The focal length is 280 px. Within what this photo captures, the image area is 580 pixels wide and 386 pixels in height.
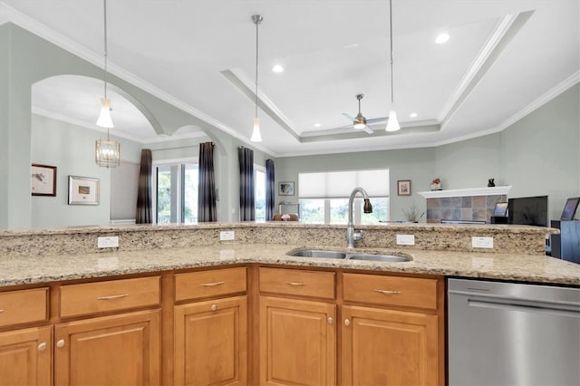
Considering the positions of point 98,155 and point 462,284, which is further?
point 98,155

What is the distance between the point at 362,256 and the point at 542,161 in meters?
3.81

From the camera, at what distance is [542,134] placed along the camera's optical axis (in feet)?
13.1

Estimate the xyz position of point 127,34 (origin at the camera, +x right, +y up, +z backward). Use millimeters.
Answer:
(-1423, 1383, -2457)

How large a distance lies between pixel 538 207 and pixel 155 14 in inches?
191

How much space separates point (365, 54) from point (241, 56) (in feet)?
4.41

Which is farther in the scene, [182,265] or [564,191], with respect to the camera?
[564,191]

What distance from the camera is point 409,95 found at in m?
4.27

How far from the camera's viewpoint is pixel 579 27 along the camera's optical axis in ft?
7.89

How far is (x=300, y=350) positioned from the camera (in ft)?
5.31

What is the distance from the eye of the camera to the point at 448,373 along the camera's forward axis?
1.39 metres

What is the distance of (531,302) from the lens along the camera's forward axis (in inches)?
50.7

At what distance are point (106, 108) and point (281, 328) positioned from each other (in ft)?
6.33

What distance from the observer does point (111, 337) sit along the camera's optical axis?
56.2 inches

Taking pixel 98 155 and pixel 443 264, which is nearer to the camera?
pixel 443 264

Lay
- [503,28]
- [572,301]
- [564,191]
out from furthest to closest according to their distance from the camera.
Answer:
[564,191] → [503,28] → [572,301]

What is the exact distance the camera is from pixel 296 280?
5.42 feet

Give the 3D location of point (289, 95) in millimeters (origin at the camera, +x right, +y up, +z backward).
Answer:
(-7, 1467, -4230)

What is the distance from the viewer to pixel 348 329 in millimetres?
1533

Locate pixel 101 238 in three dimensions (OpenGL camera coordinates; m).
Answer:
(-1.31, -0.32, -1.96)

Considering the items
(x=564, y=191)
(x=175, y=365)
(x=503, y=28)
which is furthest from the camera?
(x=564, y=191)

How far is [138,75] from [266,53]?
5.10 ft

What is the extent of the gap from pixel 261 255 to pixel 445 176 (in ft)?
19.3
